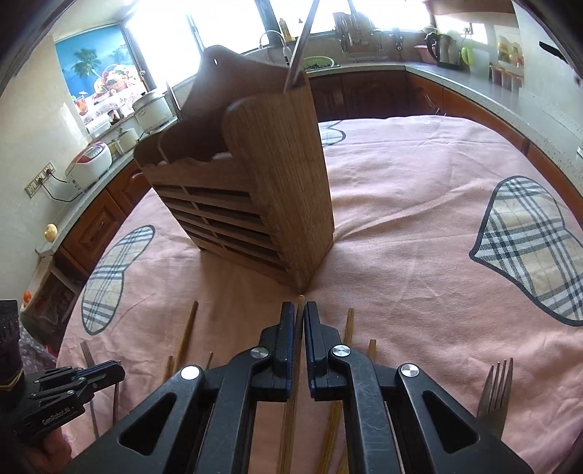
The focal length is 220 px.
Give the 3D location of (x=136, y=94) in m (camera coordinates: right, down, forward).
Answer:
(-1.452, -1.413, 1.268)

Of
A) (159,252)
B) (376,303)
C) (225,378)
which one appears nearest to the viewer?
(225,378)

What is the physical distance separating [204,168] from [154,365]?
168 mm

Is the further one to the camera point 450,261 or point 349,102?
point 349,102

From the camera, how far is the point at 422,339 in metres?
0.118

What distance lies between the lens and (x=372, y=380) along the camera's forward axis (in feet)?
0.201

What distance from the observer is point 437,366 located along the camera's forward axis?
0.337 ft

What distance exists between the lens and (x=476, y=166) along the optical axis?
0.658 feet

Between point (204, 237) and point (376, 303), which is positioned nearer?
point (376, 303)

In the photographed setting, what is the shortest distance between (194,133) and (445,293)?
20.5 centimetres

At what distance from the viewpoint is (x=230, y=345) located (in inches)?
5.97

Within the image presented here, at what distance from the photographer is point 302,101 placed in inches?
4.08

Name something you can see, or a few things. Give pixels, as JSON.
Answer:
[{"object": "dish rack", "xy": [359, 37]}, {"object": "kettle", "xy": [443, 47]}, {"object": "wooden chopstick", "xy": [300, 310]}, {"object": "counter", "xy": [456, 84]}]

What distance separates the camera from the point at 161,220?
1.006 feet

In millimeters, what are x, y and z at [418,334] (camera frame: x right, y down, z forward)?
(78, 54, 120)

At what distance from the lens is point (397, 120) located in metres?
0.334

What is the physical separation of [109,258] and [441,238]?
1.504 ft

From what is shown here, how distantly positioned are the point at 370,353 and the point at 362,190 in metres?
0.160
